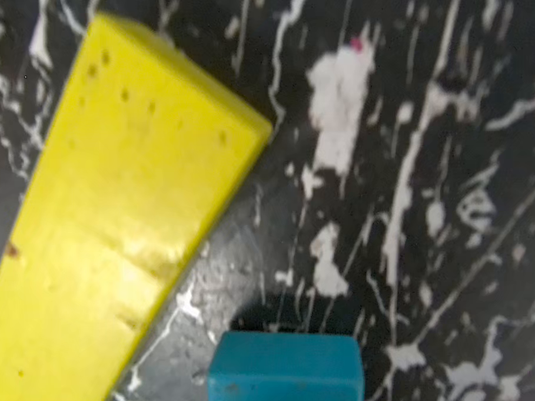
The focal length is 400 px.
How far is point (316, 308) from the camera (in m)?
0.083
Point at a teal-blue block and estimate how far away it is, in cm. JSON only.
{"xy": [284, 382], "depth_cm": 7.1}
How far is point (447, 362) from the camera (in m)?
0.083
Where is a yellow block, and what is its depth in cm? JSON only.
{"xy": [155, 139], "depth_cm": 6.1}
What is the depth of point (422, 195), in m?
0.072
